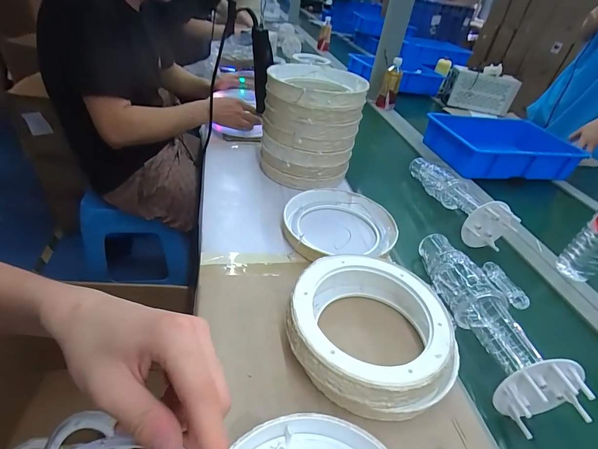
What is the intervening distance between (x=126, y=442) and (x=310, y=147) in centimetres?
93.2

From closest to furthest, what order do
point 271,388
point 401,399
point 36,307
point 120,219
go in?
point 36,307
point 401,399
point 271,388
point 120,219

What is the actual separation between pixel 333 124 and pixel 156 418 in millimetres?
609

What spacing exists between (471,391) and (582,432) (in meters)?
0.139

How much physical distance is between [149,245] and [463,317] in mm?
979

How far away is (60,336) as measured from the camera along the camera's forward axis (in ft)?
0.706

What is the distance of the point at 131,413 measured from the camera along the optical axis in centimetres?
18.7

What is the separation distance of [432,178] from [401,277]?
384 mm

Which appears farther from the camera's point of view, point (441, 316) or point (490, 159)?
point (490, 159)

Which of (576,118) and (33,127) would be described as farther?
(33,127)

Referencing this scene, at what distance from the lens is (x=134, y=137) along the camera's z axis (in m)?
0.853

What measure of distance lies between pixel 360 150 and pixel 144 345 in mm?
1376

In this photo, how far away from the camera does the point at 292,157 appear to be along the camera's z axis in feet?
2.387

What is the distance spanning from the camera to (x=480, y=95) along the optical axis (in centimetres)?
142.4

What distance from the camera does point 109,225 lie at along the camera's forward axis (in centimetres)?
109.5

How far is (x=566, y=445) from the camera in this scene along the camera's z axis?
16.91 inches

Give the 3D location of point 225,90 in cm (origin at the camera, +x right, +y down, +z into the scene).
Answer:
(-23.6, -42.9, 108.0)

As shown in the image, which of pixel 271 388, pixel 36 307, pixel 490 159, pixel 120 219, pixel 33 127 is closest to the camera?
pixel 36 307

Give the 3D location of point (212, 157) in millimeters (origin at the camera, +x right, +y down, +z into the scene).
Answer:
(-229, -178, 896)

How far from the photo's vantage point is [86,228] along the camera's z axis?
110.7cm

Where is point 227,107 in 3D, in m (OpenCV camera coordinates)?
(-0.182, -0.299, 0.863)

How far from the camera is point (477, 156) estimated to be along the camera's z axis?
3.116ft

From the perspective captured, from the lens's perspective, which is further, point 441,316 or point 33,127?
point 33,127
